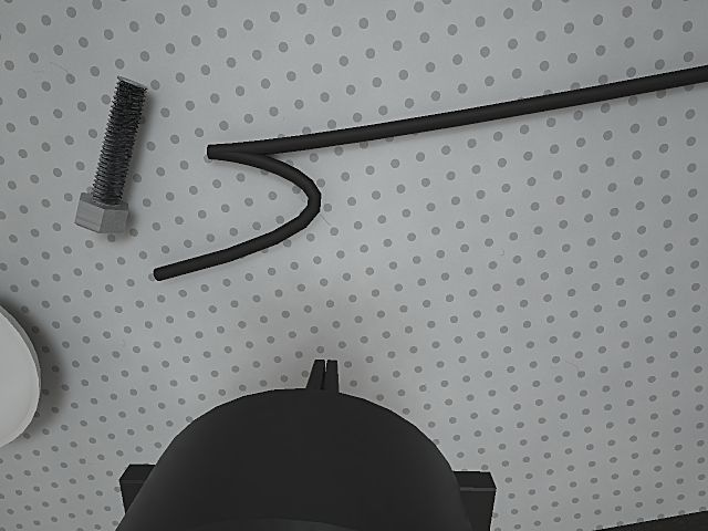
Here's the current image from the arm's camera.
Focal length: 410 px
Question: Gripper-to-bolt alignment offset, please.
Answer: About 9.2 cm left and 7.6 cm up.

Question: How should I move, left or right, to get my gripper in line with the spot at pixel x=76, y=111?
Answer: I'm going with left.

Question: how far to the spot at pixel x=632, y=164 from the fingertips
Answer: Approximately 16.3 cm.

Question: Is moving up or moving down in the wrist cam view what aims the gripper at the spot at pixel x=194, y=115?
Answer: Needs to go up.

Question: does the tool need to go right to center on the spot at pixel x=194, y=115
Return a boolean.
Answer: False

Question: How far in front of the end effector tip, along its axis, is the bolt?
Answer: The bolt is 4.0 cm ahead.

Question: What forward advance puts the fingertips level with the spot at pixel x=76, y=111?
Answer: The spot at pixel x=76, y=111: 5.4 cm.

